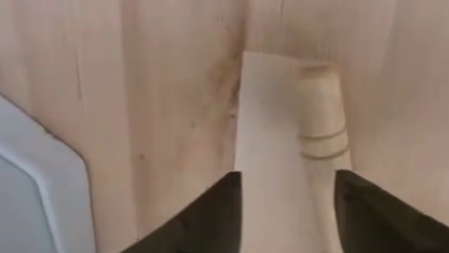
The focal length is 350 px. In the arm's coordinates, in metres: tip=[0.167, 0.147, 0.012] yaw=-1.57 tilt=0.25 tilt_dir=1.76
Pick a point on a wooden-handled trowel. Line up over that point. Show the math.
Wooden-handled trowel: at (324, 160)
Where the gripper would land: (297, 161)
Gap right in the image ~ 0.009 m
Gap up in the image ~ 0.003 m
Image right, in the arm's axes = (cos(yaw), sin(yaw)) = (cos(-1.57), sin(-1.57)) = (0.001, -1.000)
Image up, in the arm's axes = (-sin(yaw), cos(yaw)) = (1.000, 0.001)
Move = gap right * image right + gap up * image up = 0.009 * (0.001, -1.000) + 0.003 * (1.000, 0.001) = (0.003, -0.009) m
Target = tip + move = (0.167, 0.147) + (0.003, -0.009) = (0.170, 0.138) m
Distance to move = sqrt(0.003**2 + (-0.009)**2) = 0.009 m
Lined up before moving (within 0.02 m)? 0.009 < 0.02, so yes
